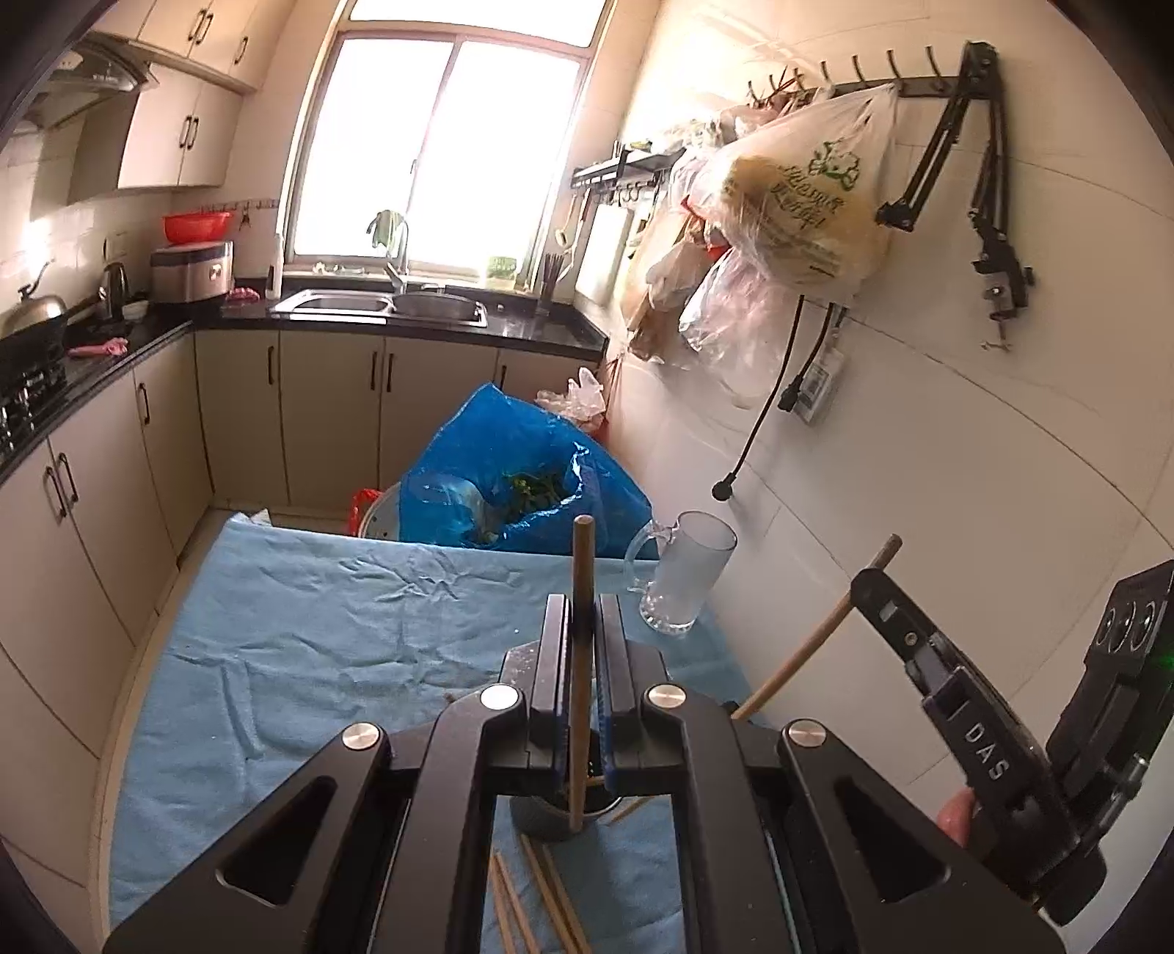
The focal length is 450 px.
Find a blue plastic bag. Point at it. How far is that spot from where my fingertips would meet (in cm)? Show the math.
Where the fingertips would meet: pixel (582, 609), depth ≈ 13.1 cm
Blue plastic bag: pixel (514, 478), depth ≈ 89.4 cm
Forward = object depth − fingertip depth = 89.4 − 13.1 = 76.3 cm
Right of the fingertips ≈ -13.6 cm
Down from the fingertips ≈ -6.2 cm
Distance = √(forward² + right² + down²) = √(76.3² + (-13.6)² + (-6.2)²) = 77.8 cm
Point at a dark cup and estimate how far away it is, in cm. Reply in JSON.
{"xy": [544, 819], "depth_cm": 27.6}
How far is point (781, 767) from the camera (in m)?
0.061
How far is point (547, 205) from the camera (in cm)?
161.7
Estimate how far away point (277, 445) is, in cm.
132.5
